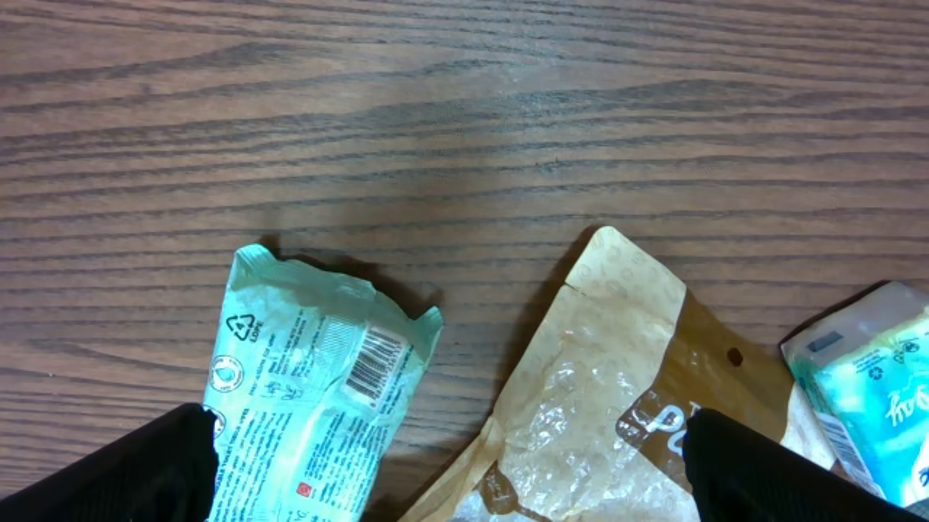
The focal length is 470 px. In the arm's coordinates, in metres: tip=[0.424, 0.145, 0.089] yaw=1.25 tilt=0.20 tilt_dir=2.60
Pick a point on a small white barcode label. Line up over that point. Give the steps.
Small white barcode label: pixel (385, 345)
Where the gripper would land: (450, 293)
Offset right in the picture ≈ -0.023 m
Offset up in the picture ≈ -0.013 m
Picture right, in the arm's axes = (cos(yaw), sin(yaw)) = (cos(1.25), sin(1.25)) = (0.315, 0.949)
Picture up, in the arm's axes = (-sin(yaw), cos(yaw)) = (-0.949, 0.315)
Move = offset right * picture right + offset up * picture up = -0.023 * (0.315, 0.949) + (-0.013) * (-0.949, 0.315) = (0.005, -0.026) m
Target = tip + move = (0.424, 0.145) + (0.005, -0.026) = (0.429, 0.119) m
Distance to move = sqrt(0.005^2 + (-0.026)^2) = 0.026 m
Already lined up (within 0.02 m)? 0.026 >= 0.02, so no
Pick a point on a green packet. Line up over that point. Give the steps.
Green packet: pixel (321, 353)
Where the gripper would land: (450, 293)
Offset right in the picture ≈ -0.046 m
Offset up in the picture ≈ -0.015 m
Picture right, in the arm's axes = (cos(yaw), sin(yaw)) = (cos(1.25), sin(1.25)) = (0.315, 0.949)
Picture up, in the arm's axes = (-sin(yaw), cos(yaw)) = (-0.949, 0.315)
Move = offset right * picture right + offset up * picture up = -0.046 * (0.315, 0.949) + (-0.015) * (-0.949, 0.315) = (0.000, -0.048) m
Target = tip + move = (0.424, 0.145) + (0.000, -0.048) = (0.424, 0.097) m
Distance to move = sqrt(0.000^2 + (-0.048)^2) = 0.048 m
Already lined up (within 0.02 m)? 0.048 >= 0.02, so no
